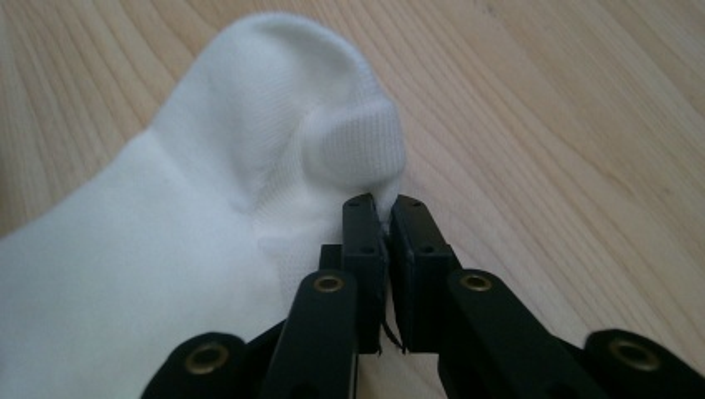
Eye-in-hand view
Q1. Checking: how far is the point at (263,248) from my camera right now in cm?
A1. 9.9 cm

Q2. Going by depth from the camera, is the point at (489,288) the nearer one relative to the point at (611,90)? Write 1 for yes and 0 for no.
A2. 1

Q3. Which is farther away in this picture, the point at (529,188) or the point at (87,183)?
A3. The point at (529,188)

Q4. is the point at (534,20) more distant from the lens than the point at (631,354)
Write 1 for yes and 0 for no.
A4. 1

